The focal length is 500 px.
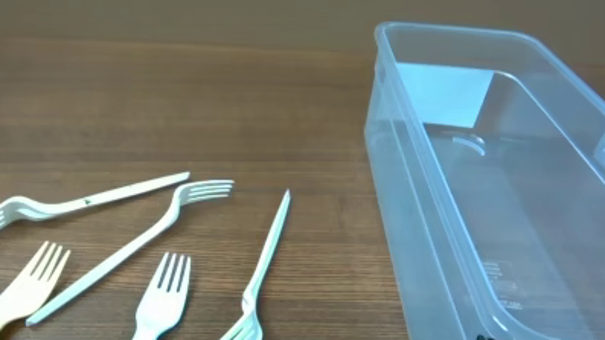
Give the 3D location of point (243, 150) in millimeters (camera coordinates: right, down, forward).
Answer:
(-53, -17, 427)

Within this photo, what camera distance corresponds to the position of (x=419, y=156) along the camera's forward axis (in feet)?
0.915

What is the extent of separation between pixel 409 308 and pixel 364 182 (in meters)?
0.132

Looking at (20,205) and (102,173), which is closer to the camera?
(20,205)

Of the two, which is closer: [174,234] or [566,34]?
[174,234]

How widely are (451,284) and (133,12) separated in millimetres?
488

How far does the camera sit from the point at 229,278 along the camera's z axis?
1.008 feet

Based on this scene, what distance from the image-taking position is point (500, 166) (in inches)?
17.78

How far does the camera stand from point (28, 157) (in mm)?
377

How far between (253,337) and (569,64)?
57.6cm

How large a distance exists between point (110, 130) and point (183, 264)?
17.8 centimetres

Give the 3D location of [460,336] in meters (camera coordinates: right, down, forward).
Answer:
(0.066, 0.071, 0.219)

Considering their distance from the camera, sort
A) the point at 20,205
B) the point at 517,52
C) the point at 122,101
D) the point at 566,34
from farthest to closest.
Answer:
the point at 566,34
the point at 122,101
the point at 517,52
the point at 20,205

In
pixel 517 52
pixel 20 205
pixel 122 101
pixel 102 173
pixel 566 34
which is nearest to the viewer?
pixel 20 205

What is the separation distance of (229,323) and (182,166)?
0.158 meters

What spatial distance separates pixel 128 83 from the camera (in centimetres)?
50.1

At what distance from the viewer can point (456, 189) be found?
417 mm

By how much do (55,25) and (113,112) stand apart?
0.200 meters

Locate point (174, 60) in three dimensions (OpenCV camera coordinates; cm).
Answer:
(-14.7, -12.6, 55.7)

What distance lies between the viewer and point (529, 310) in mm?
323

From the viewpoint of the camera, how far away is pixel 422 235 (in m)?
0.272

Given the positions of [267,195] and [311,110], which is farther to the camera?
[311,110]

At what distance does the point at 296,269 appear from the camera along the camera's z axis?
32.2 cm
